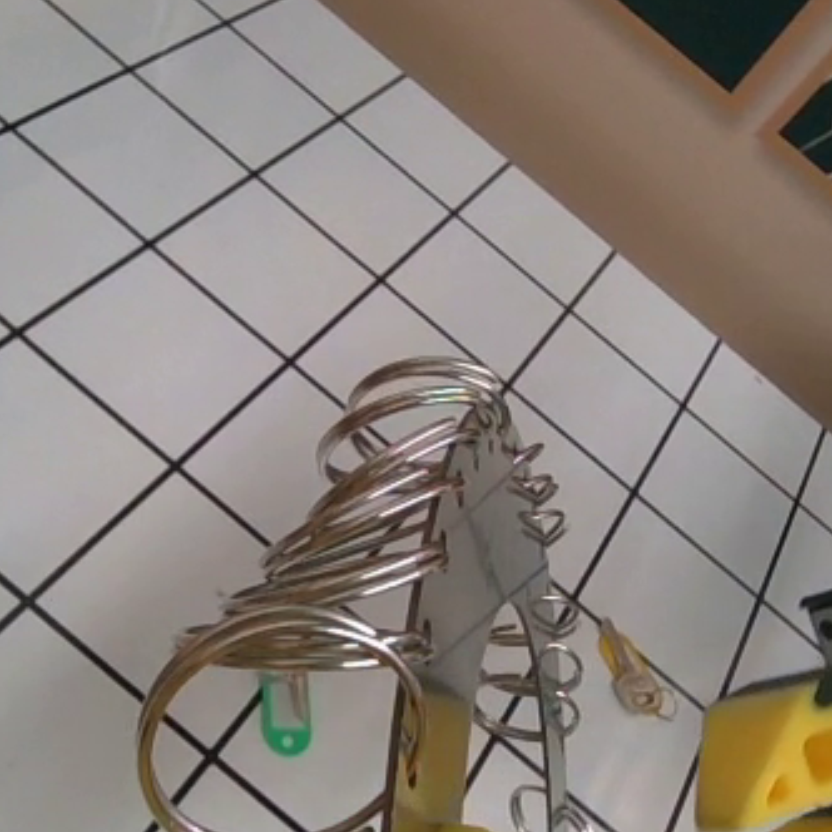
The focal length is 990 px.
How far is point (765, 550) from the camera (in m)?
0.625
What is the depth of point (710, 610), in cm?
57.8
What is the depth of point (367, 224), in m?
0.621
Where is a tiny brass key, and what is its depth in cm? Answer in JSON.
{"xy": [632, 670], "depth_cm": 52.7}
